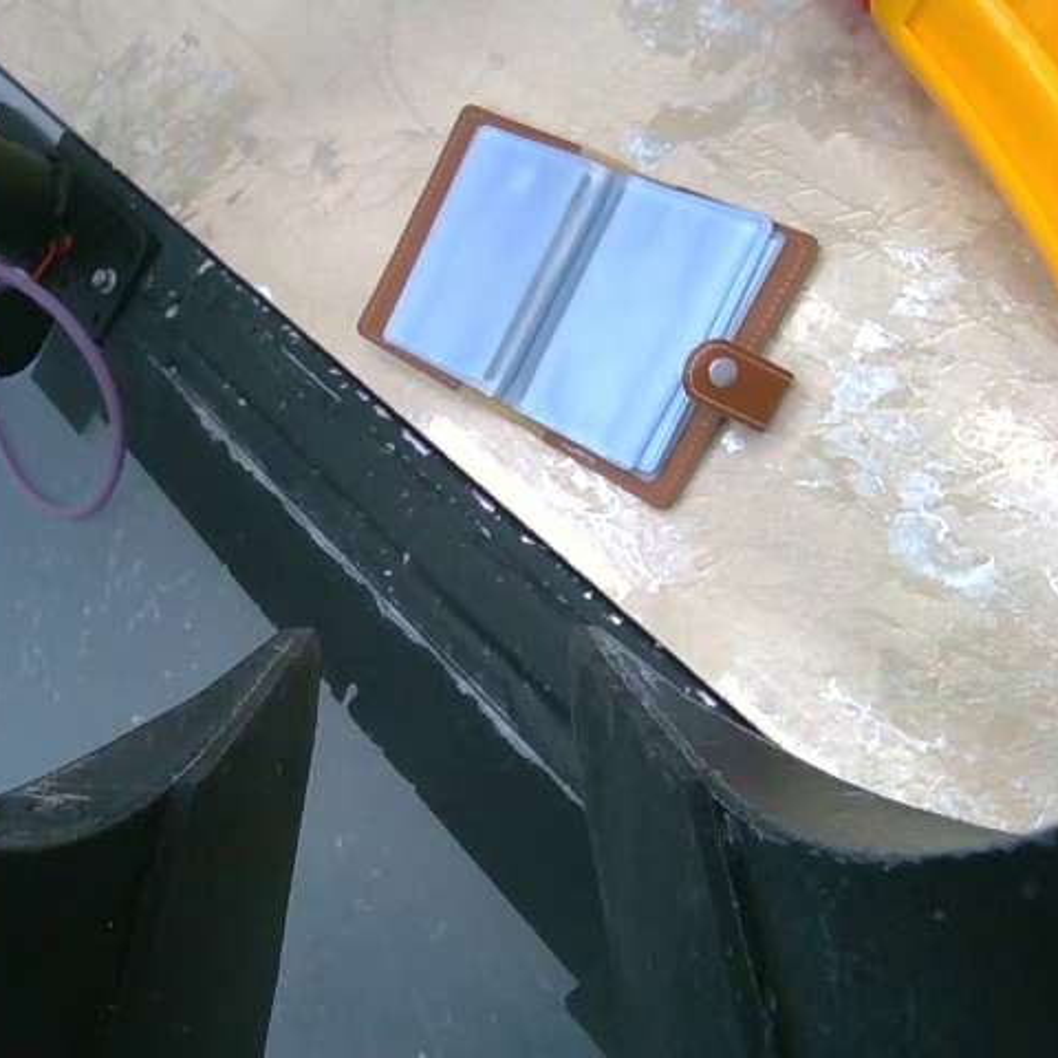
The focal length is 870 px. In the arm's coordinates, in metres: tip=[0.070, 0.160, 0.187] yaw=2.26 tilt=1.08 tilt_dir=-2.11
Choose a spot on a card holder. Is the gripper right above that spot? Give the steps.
Card holder: pixel (602, 303)
Where the gripper would land: (725, 639)
Gap right in the picture ~ -0.036 m
Gap up in the picture ~ 0.122 m
Picture right, in the arm's axes = (cos(yaw), sin(yaw)) = (cos(2.26), sin(2.26)) = (-0.636, 0.772)
Picture up, in the arm's axes = (-sin(yaw), cos(yaw)) = (-0.772, -0.636)
Move = gap right * picture right + gap up * picture up = -0.036 * (-0.636, 0.772) + 0.122 * (-0.772, -0.636) = (-0.071, -0.105) m
Target = tip + move = (0.070, 0.160) + (-0.071, -0.105) = (-0.001, 0.055) m
Length of the move = sqrt((-0.071)**2 + (-0.105)**2) = 0.127 m
Lined up (within 0.02 m)? 0.127 >= 0.02, so no
